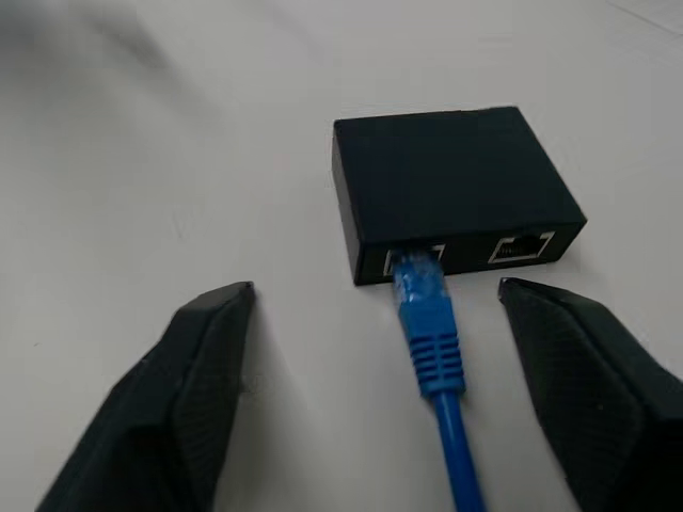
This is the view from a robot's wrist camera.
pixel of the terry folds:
not in this picture
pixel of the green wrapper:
not in this picture
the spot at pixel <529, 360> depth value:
9 centimeters
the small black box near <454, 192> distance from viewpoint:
11 centimeters
